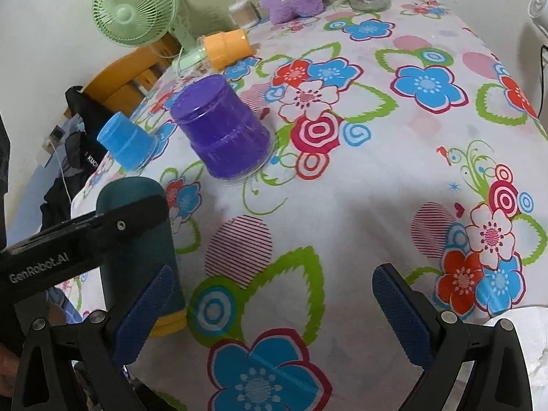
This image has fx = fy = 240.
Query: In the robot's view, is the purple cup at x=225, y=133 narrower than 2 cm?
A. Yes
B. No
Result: B
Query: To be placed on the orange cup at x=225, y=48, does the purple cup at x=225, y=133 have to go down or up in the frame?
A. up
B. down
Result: A
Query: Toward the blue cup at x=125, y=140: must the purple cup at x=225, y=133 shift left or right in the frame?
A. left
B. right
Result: A
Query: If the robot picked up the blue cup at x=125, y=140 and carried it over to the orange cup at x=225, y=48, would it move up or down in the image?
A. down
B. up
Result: B
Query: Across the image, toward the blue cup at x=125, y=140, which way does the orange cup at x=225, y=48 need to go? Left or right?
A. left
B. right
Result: A
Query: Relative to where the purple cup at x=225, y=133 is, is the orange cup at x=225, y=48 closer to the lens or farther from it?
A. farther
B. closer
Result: A
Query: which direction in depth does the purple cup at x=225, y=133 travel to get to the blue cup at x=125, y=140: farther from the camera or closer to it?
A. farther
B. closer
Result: A
